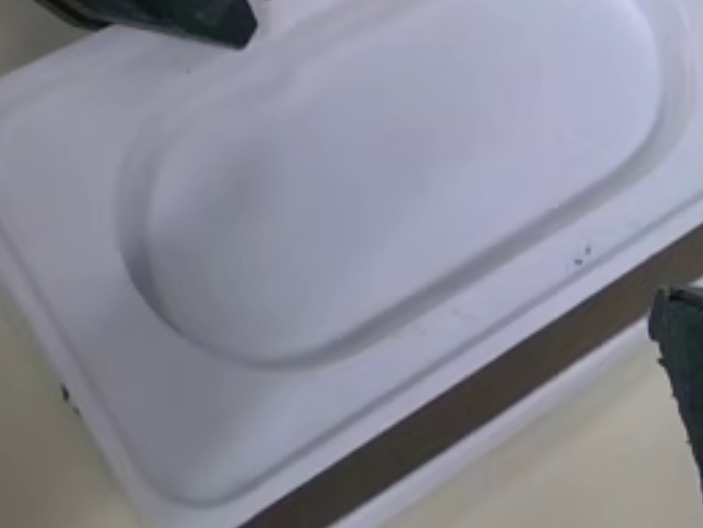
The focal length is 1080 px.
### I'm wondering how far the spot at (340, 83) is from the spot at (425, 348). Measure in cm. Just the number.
5.2

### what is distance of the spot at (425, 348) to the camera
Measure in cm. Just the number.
18.9

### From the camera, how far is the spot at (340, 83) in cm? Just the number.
20.4

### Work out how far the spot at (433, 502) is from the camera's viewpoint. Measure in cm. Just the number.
18.9

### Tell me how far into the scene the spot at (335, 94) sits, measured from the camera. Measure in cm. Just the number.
20.2

